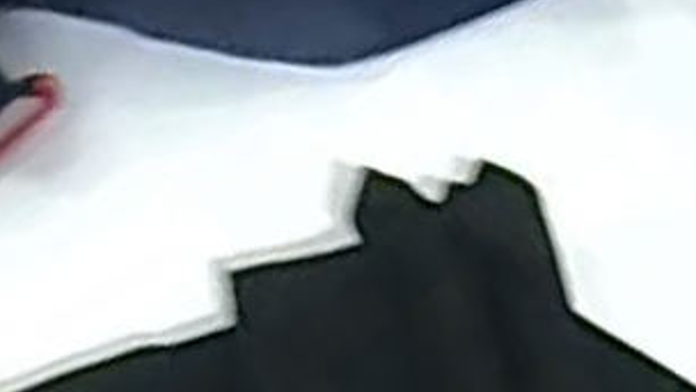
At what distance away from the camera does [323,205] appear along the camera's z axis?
0.735 m

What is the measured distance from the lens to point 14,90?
2.549 ft

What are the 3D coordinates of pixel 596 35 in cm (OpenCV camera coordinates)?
(11.6, -7.5, 79.8)

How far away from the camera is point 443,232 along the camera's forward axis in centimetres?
69.3

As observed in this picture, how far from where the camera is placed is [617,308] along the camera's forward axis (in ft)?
2.305

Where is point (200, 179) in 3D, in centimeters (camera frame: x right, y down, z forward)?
(-6.4, -0.7, 74.1)

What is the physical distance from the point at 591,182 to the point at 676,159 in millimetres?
41

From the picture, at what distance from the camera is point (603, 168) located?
0.747 m

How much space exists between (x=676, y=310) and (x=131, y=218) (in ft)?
0.761

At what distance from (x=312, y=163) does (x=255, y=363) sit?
11.6 cm

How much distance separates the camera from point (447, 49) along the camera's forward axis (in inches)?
31.26

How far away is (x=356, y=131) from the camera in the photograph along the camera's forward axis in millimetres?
755

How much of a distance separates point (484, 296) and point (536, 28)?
0.170 meters

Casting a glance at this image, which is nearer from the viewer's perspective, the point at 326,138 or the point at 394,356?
the point at 394,356

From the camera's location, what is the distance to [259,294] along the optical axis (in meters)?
0.671

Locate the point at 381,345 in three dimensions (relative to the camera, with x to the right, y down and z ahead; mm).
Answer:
(13, 59, 674)

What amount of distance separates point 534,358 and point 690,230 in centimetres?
9.9

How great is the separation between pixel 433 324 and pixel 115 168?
0.549 ft

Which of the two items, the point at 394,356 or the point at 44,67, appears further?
the point at 44,67

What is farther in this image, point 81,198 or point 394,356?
point 81,198

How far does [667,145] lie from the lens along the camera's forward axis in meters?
0.758
